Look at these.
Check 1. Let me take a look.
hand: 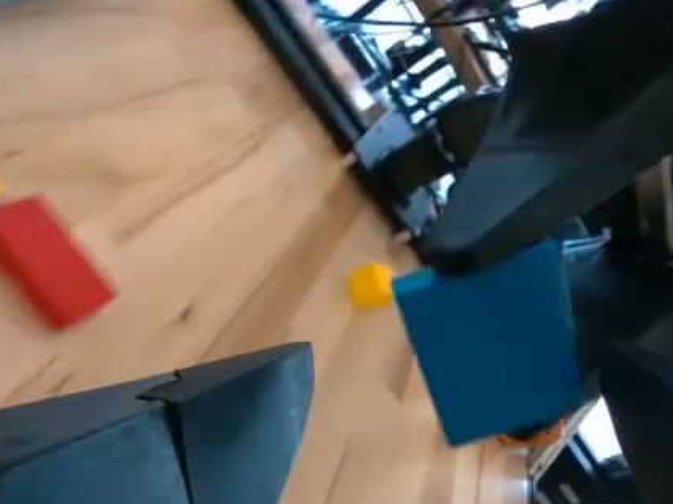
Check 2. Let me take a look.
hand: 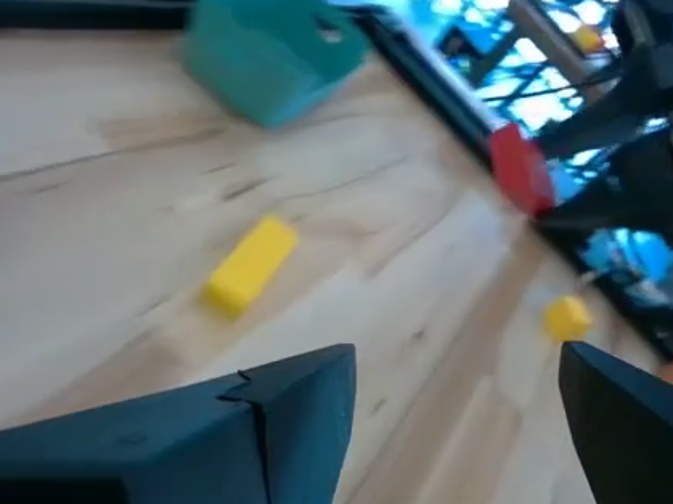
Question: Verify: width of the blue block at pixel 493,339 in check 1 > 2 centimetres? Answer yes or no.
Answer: Yes

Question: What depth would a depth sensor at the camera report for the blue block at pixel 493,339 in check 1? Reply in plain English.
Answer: The depth is 10 centimetres.

